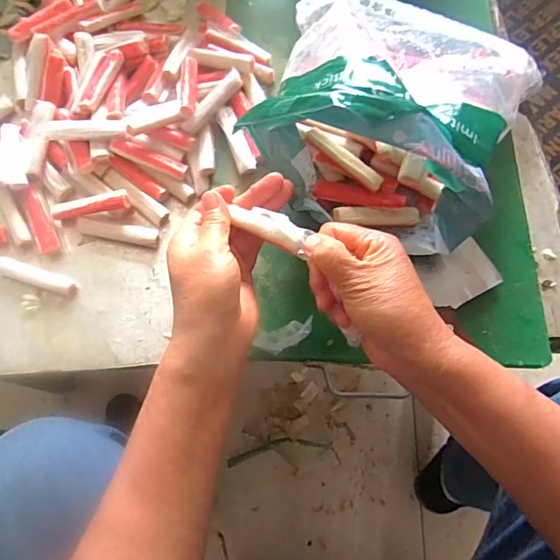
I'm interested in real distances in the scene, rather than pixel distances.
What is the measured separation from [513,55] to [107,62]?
0.44 metres

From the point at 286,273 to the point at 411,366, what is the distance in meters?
0.17

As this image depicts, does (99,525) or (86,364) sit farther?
(86,364)

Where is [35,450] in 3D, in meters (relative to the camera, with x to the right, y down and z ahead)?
(-0.187, 0.130, 0.359)

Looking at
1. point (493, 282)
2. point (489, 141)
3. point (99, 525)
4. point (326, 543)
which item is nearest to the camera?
point (99, 525)

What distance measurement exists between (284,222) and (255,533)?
602 millimetres

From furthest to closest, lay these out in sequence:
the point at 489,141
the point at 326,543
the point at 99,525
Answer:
the point at 326,543 → the point at 489,141 → the point at 99,525

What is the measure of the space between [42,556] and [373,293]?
0.30 m

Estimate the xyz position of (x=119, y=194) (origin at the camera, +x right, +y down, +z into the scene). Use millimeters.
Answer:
(-167, -89, 484)

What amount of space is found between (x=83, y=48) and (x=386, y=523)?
2.668 ft

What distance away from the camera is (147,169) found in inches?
19.92

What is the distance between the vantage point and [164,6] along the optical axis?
61.2 centimetres

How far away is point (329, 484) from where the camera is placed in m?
0.81

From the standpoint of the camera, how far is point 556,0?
44.55 inches

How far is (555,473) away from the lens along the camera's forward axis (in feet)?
1.05

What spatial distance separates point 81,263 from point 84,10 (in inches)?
13.04

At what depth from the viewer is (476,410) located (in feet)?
1.08

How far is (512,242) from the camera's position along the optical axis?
484 millimetres

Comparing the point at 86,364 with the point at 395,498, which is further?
the point at 395,498

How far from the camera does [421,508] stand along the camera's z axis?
793 mm

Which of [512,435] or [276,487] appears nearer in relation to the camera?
[512,435]

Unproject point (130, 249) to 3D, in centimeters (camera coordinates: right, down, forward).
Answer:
(-15.8, -3.3, 49.3)

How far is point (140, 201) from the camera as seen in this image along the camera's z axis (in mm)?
508
